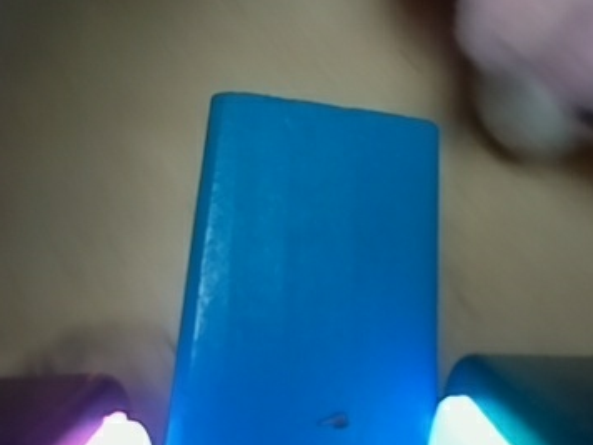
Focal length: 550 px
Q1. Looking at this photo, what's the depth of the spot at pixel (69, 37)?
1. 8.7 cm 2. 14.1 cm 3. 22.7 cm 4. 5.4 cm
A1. 1

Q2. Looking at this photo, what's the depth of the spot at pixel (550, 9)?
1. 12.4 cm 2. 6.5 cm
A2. 2

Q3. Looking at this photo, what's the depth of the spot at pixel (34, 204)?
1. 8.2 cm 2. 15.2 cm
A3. 1

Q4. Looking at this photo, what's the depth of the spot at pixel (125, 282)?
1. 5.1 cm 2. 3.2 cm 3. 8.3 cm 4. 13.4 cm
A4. 3

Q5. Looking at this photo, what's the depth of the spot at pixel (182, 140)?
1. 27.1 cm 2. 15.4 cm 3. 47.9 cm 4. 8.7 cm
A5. 4

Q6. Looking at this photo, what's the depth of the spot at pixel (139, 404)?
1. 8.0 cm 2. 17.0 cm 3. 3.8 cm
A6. 1

